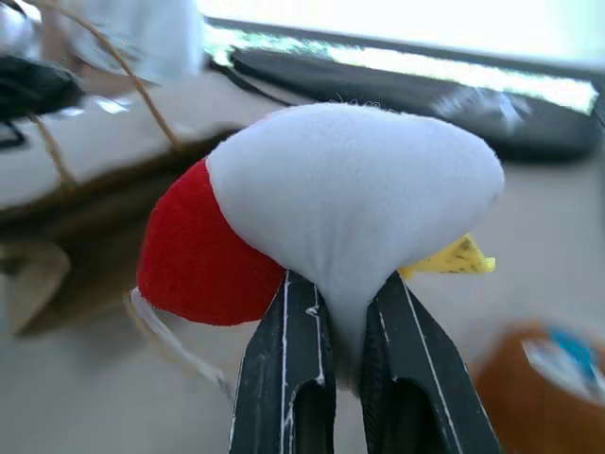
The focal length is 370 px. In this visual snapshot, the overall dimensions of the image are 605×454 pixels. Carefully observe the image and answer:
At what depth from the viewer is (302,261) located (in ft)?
0.25

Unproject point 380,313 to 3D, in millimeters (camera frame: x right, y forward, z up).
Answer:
(15, 66, -15)

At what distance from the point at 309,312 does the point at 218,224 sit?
39 millimetres

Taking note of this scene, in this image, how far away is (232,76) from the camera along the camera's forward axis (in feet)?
2.49

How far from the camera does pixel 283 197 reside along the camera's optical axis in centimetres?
7.7

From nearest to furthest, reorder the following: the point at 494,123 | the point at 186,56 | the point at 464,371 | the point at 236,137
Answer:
the point at 464,371, the point at 236,137, the point at 494,123, the point at 186,56

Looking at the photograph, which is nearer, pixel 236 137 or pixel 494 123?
pixel 236 137

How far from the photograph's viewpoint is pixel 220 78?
0.76m

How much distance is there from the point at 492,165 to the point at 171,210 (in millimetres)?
81

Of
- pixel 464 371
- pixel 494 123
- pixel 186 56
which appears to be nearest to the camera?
pixel 464 371

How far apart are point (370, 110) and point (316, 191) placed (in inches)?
0.99

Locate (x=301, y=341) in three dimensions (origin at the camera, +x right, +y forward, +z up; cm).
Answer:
(0.1, 6.3, -1.9)

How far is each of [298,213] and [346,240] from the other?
0.037 ft

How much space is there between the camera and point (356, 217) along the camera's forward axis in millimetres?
72

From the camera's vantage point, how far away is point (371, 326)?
0.07 meters

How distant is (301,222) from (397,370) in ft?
0.11

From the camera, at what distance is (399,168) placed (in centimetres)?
7.4

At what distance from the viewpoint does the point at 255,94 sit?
2.228 ft

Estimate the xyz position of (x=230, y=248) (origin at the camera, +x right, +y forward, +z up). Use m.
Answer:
(-0.017, 0.096, -0.005)

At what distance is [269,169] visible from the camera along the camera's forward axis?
79mm

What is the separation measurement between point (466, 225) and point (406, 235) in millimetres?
19

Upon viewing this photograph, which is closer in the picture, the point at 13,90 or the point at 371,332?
the point at 371,332
